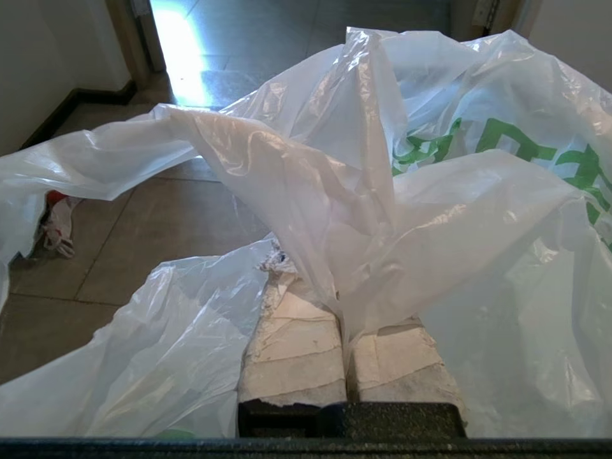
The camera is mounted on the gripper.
**Tell me the distance from the viewpoint to the spot at pixel 136,57. (Unit: feet) Number only.**
4.6

**Which of the spot at pixel 428,23 or the spot at pixel 132,76 is the shorter distance from the camera?**
spot at pixel 132,76

**i need the depth for the spot at pixel 143,20
(Unit: feet) Number only.**
4.6

**Which is nearest the camera out of the spot at pixel 76,125 and the spot at pixel 122,218?**
spot at pixel 122,218

**The spot at pixel 123,207 is how far from the camera? (Unit: feet) Number only.**
3.5

